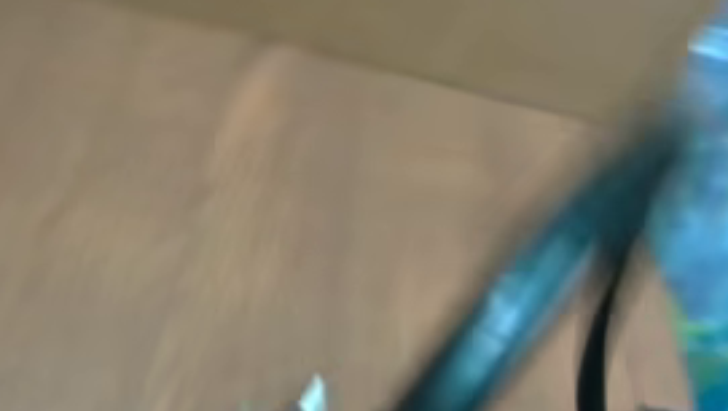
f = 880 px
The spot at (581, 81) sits 99.3 centimetres from the camera.
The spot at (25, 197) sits 70.2 centimetres from the camera.
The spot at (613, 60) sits 97.5 centimetres from the camera.
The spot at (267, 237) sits 74.8 centimetres from the camera.
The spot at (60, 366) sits 59.1 centimetres from the camera.
